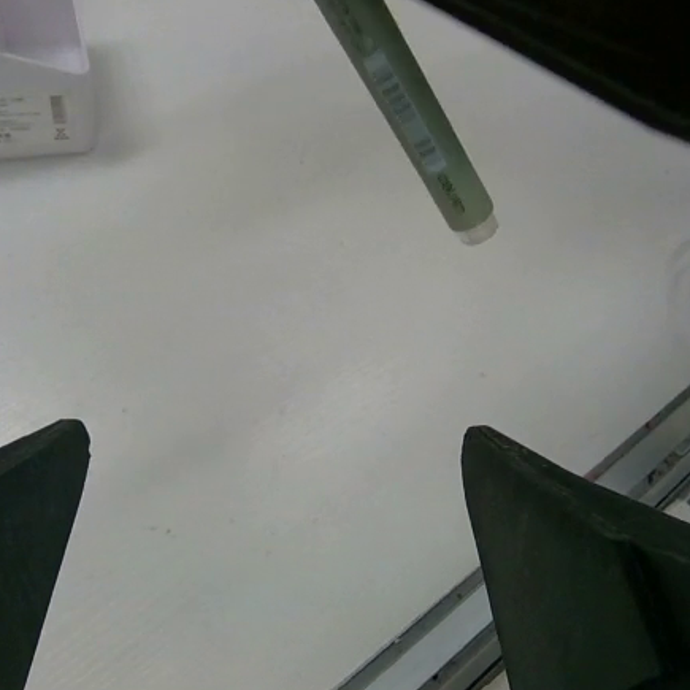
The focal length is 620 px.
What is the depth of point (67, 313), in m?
0.37
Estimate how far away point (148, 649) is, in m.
0.32
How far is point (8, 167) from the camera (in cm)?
39.2
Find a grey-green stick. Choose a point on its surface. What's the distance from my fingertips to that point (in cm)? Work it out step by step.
Where the fingertips would meet: at (270, 436), depth ~ 14.9 cm
Grey-green stick: at (351, 2), depth ~ 11.4 cm
Ahead = object depth - fingertip depth = 11.4 - 14.9 = -3.5 cm
Right of the fingertips ~ 1.6 cm
Down from the fingertips ~ -8.4 cm
Total distance = sqrt(ahead**2 + right**2 + down**2) = sqrt((-3.5)**2 + 1.6**2 + (-8.4)**2) = 9.2 cm
